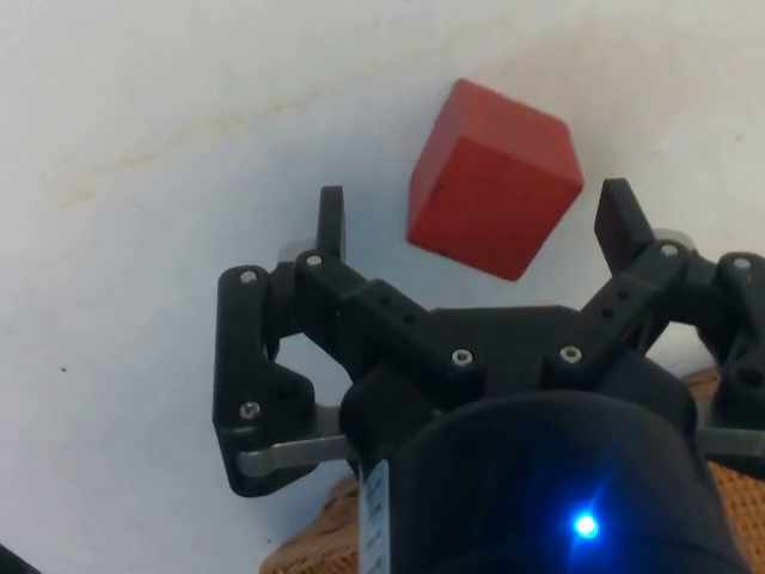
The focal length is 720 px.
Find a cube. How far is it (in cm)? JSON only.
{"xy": [495, 184], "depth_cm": 24.7}
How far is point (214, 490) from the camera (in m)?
0.461
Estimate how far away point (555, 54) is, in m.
0.274
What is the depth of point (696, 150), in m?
0.295
